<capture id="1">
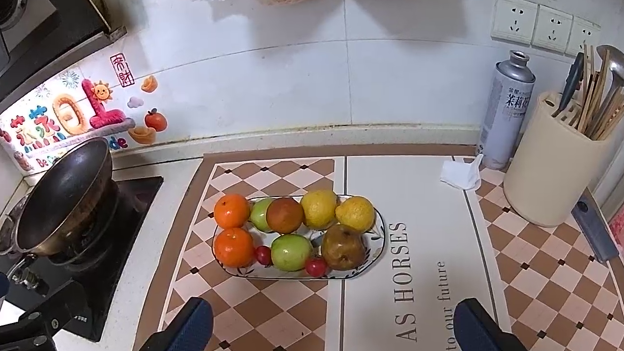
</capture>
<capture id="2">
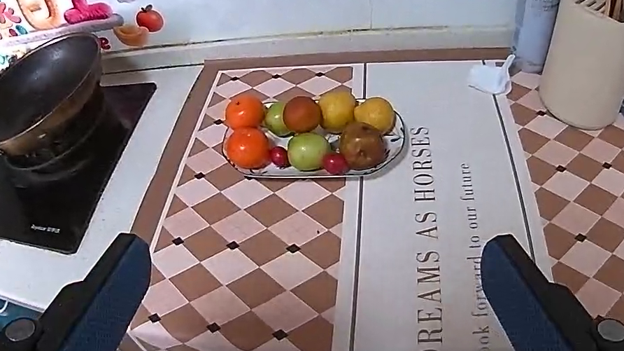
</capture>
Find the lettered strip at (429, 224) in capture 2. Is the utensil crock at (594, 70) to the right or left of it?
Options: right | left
right
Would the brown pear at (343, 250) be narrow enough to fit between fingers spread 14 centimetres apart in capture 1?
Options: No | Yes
Yes
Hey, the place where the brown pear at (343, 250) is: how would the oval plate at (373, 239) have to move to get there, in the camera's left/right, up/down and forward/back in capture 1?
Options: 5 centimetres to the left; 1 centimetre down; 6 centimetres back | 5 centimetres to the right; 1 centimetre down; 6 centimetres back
5 centimetres to the left; 1 centimetre down; 6 centimetres back
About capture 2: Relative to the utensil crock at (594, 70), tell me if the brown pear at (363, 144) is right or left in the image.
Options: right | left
left
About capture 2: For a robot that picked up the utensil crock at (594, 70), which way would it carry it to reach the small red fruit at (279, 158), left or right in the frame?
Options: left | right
left
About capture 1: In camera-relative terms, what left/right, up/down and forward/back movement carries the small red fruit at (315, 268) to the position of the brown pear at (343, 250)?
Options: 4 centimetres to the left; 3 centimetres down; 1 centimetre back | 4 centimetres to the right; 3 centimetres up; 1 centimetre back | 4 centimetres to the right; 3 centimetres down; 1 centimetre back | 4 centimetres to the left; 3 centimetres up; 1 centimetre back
4 centimetres to the right; 3 centimetres up; 1 centimetre back
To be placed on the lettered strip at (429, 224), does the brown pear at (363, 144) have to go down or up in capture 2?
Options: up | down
down
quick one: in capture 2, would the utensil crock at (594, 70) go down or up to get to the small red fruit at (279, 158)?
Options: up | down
down
